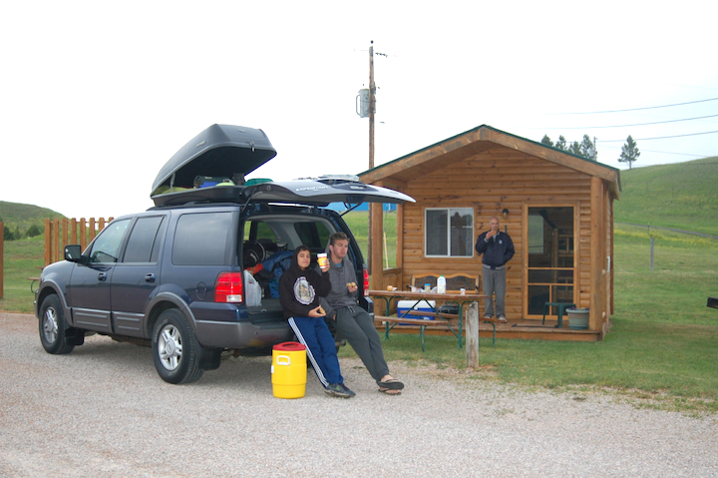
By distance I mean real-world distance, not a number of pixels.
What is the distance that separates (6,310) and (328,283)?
10.6 meters

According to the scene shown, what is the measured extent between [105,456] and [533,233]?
9.16m

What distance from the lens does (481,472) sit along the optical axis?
4301 mm

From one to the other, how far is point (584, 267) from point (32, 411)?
9182mm

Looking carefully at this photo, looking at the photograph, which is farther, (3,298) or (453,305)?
(3,298)

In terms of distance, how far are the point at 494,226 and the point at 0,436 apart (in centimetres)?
815

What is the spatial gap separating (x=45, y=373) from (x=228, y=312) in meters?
2.68

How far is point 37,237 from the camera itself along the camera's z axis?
40625mm

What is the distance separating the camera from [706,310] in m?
15.9

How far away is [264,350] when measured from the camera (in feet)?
22.4

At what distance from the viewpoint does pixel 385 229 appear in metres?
47.0

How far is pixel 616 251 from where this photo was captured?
123 feet

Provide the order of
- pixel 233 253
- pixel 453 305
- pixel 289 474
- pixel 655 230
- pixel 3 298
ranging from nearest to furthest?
pixel 289 474 → pixel 233 253 → pixel 453 305 → pixel 3 298 → pixel 655 230

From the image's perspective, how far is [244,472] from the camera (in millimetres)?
4285

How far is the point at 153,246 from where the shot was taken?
746 cm

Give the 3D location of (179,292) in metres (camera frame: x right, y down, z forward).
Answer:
(-1.84, 0.55, 6.86)

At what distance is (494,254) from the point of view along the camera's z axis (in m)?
11.4

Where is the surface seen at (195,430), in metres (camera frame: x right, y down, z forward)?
(-1.28, 1.50, 5.27)

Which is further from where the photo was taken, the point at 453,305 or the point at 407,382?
the point at 453,305

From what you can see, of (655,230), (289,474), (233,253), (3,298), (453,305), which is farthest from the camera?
(655,230)

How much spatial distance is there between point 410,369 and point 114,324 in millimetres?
3505

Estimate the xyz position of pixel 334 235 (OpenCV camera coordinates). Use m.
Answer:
(-0.25, -0.04, 6.97)

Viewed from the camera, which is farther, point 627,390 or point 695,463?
point 627,390
